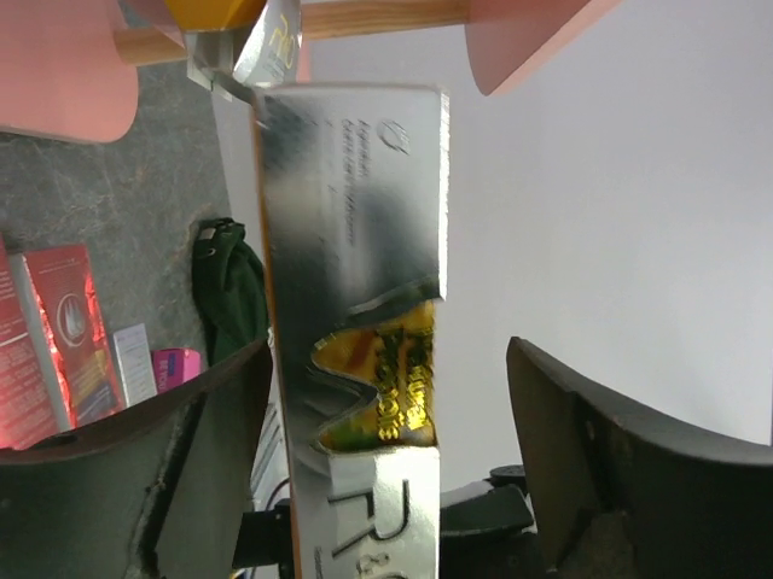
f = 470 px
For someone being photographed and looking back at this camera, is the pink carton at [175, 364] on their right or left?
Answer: right
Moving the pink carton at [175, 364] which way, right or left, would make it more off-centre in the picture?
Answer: left
